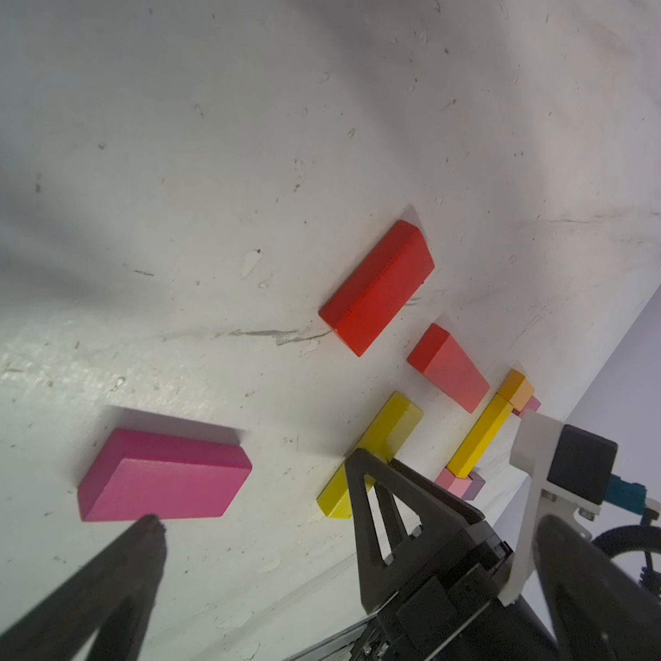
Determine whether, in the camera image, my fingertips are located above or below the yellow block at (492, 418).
Below.
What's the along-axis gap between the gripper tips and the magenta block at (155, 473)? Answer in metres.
0.039m.
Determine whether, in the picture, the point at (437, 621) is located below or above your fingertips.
Below.
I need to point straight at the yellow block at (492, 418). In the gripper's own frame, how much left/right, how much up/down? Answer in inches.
5.6in right, 6.5in down.
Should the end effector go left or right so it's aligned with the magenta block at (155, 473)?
Left.
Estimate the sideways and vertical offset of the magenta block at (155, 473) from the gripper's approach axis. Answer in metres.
0.075m left, 0.022m down.
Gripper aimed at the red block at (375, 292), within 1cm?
No.
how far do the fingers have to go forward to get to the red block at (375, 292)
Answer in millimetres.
100mm.
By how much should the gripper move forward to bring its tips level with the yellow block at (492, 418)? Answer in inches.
9.4in.
